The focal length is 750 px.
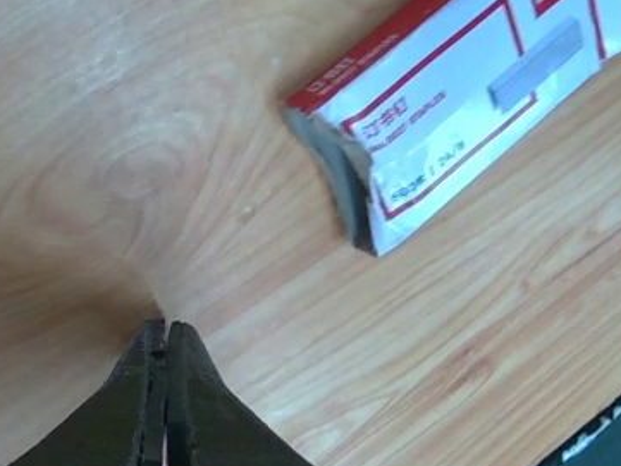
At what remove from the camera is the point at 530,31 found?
162 mm

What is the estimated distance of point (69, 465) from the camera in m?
0.08

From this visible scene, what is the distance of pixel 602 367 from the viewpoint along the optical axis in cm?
25.3

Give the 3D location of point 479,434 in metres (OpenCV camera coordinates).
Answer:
(0.048, 0.059, 0.229)

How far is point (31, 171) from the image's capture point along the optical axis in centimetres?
12.2

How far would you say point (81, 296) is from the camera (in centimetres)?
13.6

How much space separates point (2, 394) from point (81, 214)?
0.04 m

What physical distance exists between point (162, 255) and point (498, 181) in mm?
89

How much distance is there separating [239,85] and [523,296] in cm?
11.2

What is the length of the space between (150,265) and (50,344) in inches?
0.97

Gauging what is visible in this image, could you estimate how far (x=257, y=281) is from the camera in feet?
0.52

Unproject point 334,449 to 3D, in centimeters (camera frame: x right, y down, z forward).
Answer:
(0.5, 5.6, 19.4)

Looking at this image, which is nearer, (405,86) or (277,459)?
(277,459)

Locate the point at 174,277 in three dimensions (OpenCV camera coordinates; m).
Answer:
(-0.027, 0.009, 0.147)

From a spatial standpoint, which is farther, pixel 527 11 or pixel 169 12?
pixel 527 11

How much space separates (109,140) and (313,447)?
0.10 m

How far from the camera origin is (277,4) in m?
0.14

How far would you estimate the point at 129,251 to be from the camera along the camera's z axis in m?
0.14

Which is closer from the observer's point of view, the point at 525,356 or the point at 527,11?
the point at 527,11

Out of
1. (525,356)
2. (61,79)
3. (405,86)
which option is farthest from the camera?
(525,356)

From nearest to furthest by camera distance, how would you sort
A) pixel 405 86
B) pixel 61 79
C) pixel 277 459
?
pixel 277 459
pixel 61 79
pixel 405 86

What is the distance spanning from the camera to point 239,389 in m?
0.17
